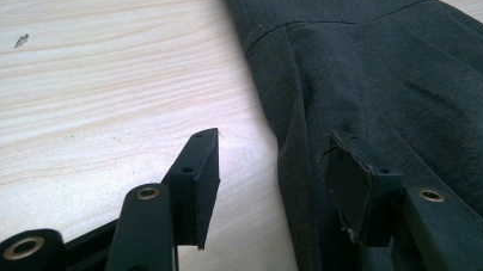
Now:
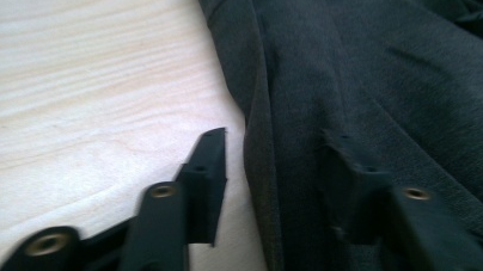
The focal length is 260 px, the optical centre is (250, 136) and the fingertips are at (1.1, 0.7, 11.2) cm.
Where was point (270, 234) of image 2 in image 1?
[308, 240]
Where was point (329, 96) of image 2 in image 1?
[355, 122]
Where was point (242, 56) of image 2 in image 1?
[279, 85]
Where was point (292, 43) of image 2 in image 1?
[324, 76]
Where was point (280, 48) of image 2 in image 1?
[314, 80]
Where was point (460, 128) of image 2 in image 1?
[471, 159]
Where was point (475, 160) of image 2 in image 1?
out of view
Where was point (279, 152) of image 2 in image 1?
[313, 169]
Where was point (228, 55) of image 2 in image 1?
[266, 83]
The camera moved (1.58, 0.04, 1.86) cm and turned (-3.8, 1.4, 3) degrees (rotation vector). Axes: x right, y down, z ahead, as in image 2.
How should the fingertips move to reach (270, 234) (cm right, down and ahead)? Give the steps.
In image 1: (308, 240)
Lens distortion: small
Corrected for the turn = (308, 240) rotated by (3.8, -1.4, -3) degrees = (305, 217)
Shift in x = 305 - 270 = 35 px
Pixels from centre = 305 - 250 = 55 px
Depth = (focal length * move right - pixels from centre * move ahead) / shift = (260 * 1.58 - 55 * 1.86) / 35 = (410.8 - 102.3) / 35 = 308.5 / 35 = 8.8 cm
Right of the camera = (x - centre x) * depth / focal length = (270 - 250) * 8.8 / 260 = 0.7 cm
Down from the camera = (y - centre y) * depth / focal length = (234 - 136) * 8.8 / 260 = 3.3 cm
From the fingertips = (right, down, depth) - fingertips = (0.7, 3.3, 8.8) - (1.1, 0.7, 11.2) = (-0.4, 2.6, -2.4) cm
If I closed now, would that point be between the fingertips? maybe
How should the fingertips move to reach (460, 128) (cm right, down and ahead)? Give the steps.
In image 1: (471, 159)
Lens distortion: small
Corrected for the turn = (471, 159) rotated by (3.8, -1.4, -3) degrees = (460, 130)
Shift in y = 130 - 128 = 2 px, too small to triangulate
Depth by eye: about 14.3 cm
Right of the camera: about 11.7 cm
Down from the camera: about -0.5 cm
From the fingertips = (right, down, depth) - fingertips = (11.7, -0.5, 14.3) - (1.1, 0.7, 11.2) = (10.6, -1.2, 3.1) cm
If I closed now, would that point be between the fingertips? no
